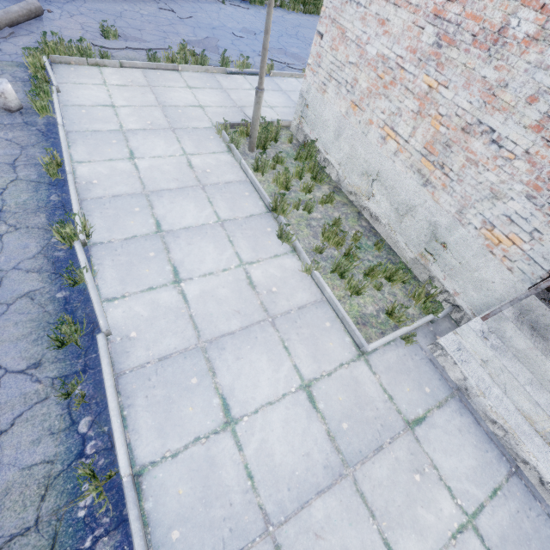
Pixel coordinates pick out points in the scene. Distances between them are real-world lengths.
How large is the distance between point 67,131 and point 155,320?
4.54 m

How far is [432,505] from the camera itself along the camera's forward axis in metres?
3.04

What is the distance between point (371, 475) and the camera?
308 centimetres

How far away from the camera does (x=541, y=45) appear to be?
3.01 metres

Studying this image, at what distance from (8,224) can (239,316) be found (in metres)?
3.52

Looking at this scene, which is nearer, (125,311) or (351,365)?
(125,311)

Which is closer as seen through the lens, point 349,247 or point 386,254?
point 349,247

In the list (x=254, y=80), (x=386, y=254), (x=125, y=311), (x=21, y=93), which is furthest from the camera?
(x=254, y=80)

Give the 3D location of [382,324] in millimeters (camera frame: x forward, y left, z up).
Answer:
(4312, -1691, -775)

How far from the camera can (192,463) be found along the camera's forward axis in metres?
2.79

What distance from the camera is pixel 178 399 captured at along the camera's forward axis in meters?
3.09

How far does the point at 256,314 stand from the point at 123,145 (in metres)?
4.42

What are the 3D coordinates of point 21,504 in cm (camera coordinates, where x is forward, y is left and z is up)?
(237, 219, -198)

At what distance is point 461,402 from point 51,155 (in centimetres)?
736

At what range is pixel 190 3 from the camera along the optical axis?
39.2 ft

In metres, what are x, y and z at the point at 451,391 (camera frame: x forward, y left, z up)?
(3.90, -2.50, -1.65)

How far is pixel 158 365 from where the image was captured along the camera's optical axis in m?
3.25

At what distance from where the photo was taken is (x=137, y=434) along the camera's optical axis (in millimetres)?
2826

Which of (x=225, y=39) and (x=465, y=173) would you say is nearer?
(x=465, y=173)

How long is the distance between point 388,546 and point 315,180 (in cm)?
587

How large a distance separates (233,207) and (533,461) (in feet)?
18.2

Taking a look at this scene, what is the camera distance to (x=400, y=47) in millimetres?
4312

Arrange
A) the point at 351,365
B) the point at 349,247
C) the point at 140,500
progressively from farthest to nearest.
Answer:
the point at 349,247, the point at 351,365, the point at 140,500
